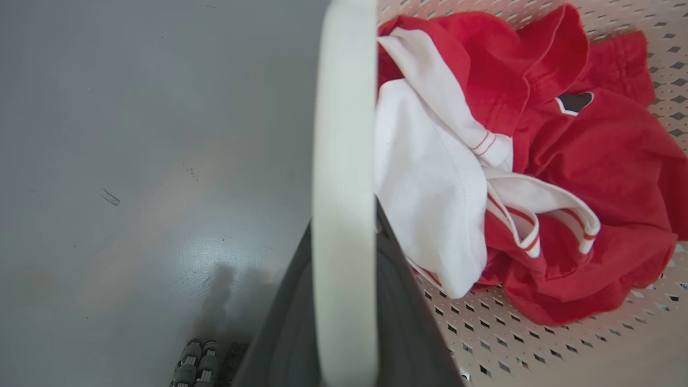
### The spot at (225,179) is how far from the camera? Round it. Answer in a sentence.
In camera coordinates, the spot at (225,179) has a depth of 20 cm.

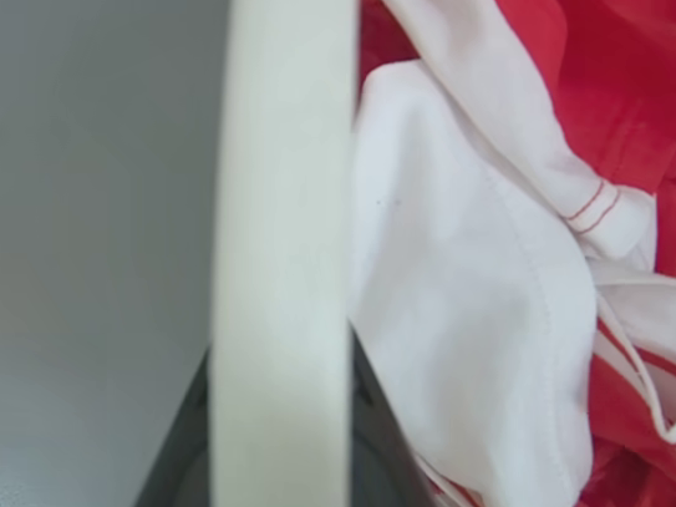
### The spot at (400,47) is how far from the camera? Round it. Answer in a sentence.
In camera coordinates, the spot at (400,47) has a depth of 15 cm.

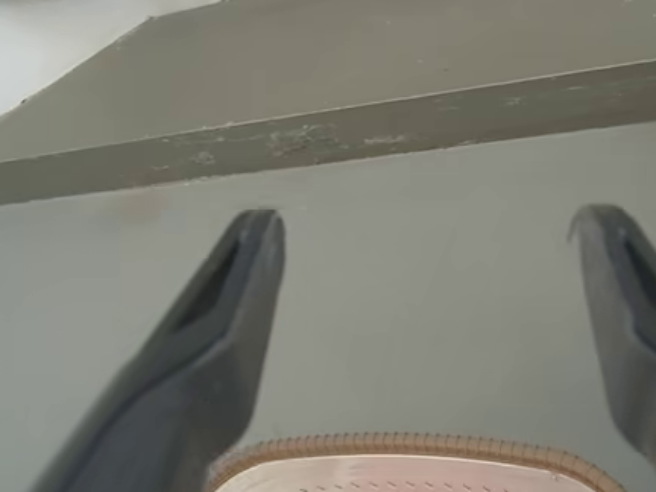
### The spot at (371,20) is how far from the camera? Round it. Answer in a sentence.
In camera coordinates, the spot at (371,20) has a depth of 81 cm.

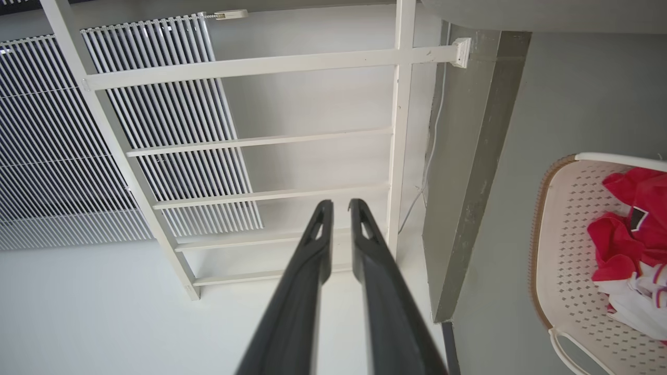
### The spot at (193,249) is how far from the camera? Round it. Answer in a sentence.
In camera coordinates, the spot at (193,249) has a depth of 101 cm.

